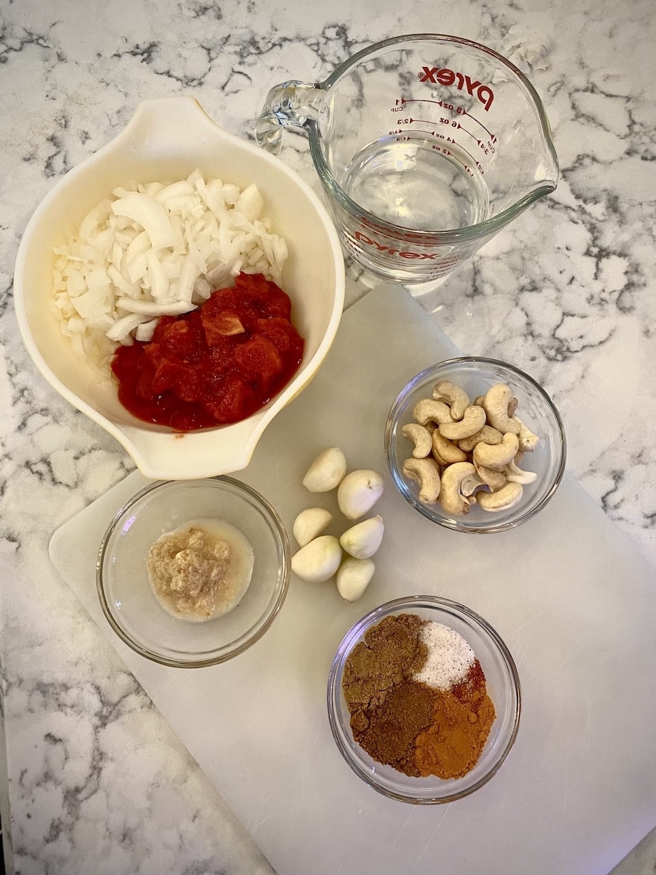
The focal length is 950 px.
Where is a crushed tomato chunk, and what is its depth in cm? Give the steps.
Location: (213, 359)
Opposite edges: (124, 406), (290, 315)
Size in pixels = sqrt((290 - 124)^2 + (406 - 315)^2) = 189 px
Actual size: about 10.5 cm
Depth = focal length * actual size / size in pixels = 950 * 10.5 / 189 = 52.8 cm
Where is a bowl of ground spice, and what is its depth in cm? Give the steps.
Location: (424, 699)
Opposite edges: (408, 596), (438, 802)
Size in pixels = sqrt((438 - 408)^2 + (802 - 596)^2) = 208 px
Actual size: about 12.3 cm
Depth = focal length * actual size / size in pixels = 950 * 12.3 / 208 = 56.2 cm
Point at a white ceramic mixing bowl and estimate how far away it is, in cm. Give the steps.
Location: (164, 160)
Opposite edges: (156, 478), (195, 100)
Size in pixels = sqrt((195 - 156)^2 + (478 - 100)^2) = 380 px
Actual size: about 20.8 cm
Depth = focal length * actual size / size in pixels = 950 * 20.8 / 380 = 52.0 cm
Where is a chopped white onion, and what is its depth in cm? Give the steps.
Location: (158, 257)
Opposite edges: (56, 310), (262, 203)
Size in pixels = sqrt((262 - 56)^2 + (310 - 203)^2) = 232 px
Actual size: about 13.0 cm
Depth = focal length * actual size / size in pixels = 950 * 13.0 / 232 = 53.2 cm
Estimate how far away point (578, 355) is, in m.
0.615
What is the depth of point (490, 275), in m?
0.618
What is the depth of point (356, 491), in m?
0.573
